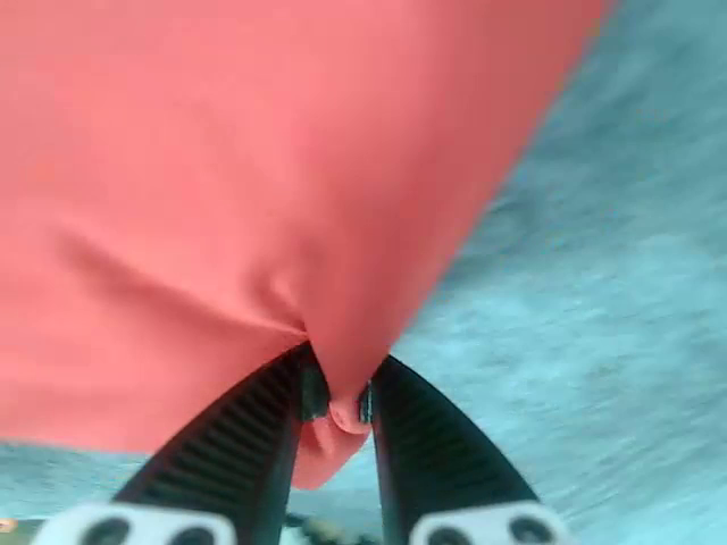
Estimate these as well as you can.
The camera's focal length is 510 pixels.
### Of the two, pixel 537,411 and pixel 526,224, which is closest to the camera?
Pixel 526,224

### Which is more close to camera, pixel 625,57 or pixel 636,375?
Pixel 625,57

### What is the Euclidean distance between pixel 636,375 and pixel 464,355?
~2 inches

### For the log: distance between pixel 537,411 and pixel 149,496?
~5 inches

### I need to know: is pixel 149,496 over 6 inches from the camera?
No

### Need depth of pixel 66,219 from the camera.
~5 inches

### How far is pixel 66,219 to pixel 625,57?
~5 inches

